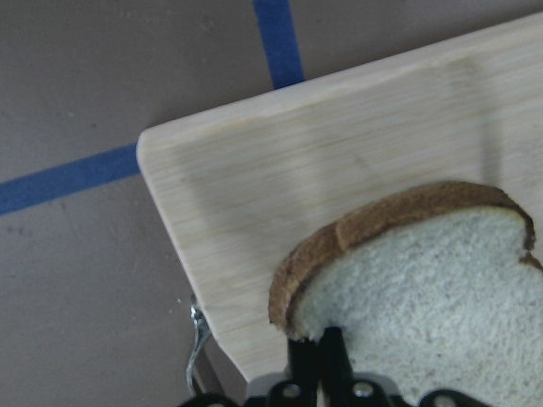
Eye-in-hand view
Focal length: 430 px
Depth estimate for pixel column 432, row 301, please.
A. 7.1 cm B. 14.6 cm C. 30.0 cm
B.
Could you estimate how far pixel column 484, row 62 is from the camera?
A. 12.5 cm B. 8.7 cm
A.
I'd like to know the distance between pixel column 125, row 97 and pixel column 484, row 62.
A. 6.6 cm B. 10.6 cm
B.
distance from camera to pixel column 151, row 313?
A. 33.7 cm B. 7.9 cm C. 3.9 cm D. 16.4 cm
D.
How far away from the viewer does pixel column 494, row 162 sit?
A. 6.5 cm B. 14.1 cm C. 3.0 cm D. 30.6 cm
B.
